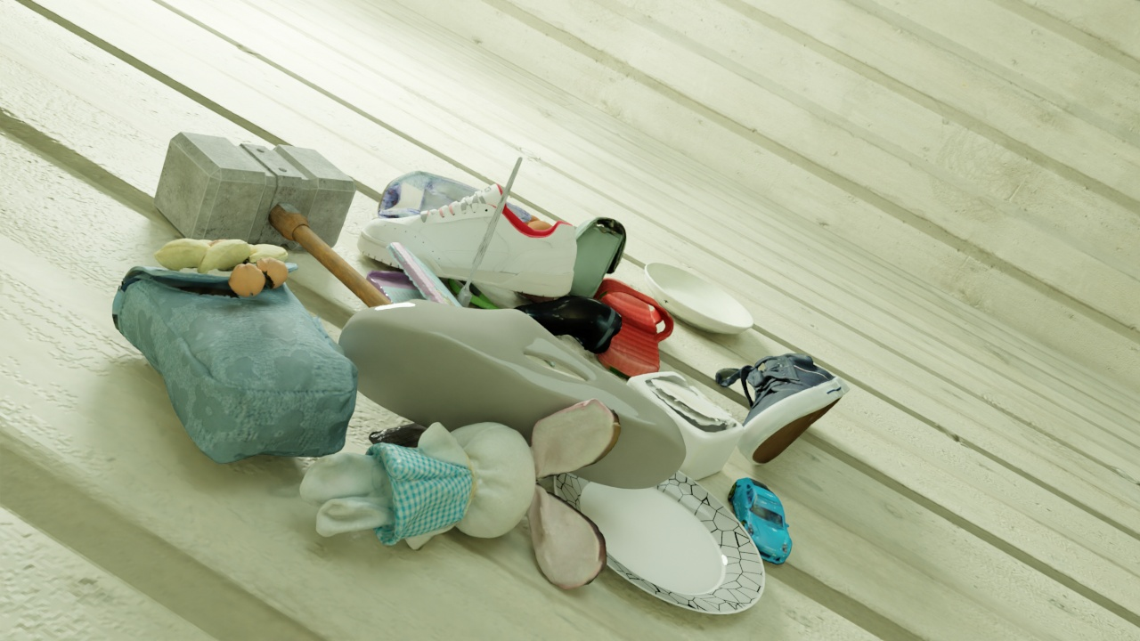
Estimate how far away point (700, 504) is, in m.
0.65
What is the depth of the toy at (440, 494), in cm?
54.6
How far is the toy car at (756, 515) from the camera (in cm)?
74.4
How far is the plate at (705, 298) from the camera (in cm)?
122.8
